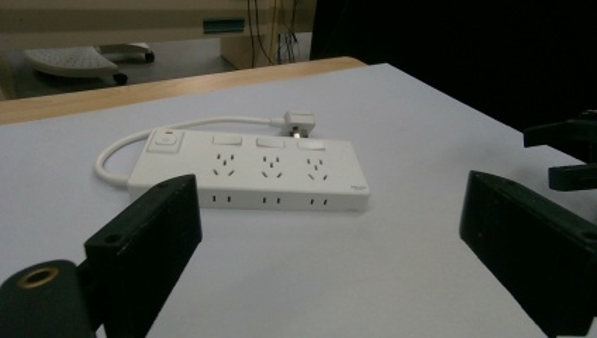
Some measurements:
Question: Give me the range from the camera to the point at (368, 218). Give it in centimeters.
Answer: Somewhere near 29.1 cm.

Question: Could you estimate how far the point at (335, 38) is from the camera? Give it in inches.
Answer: 55.0 in, roughly.

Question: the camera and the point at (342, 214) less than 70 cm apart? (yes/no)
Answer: Yes.

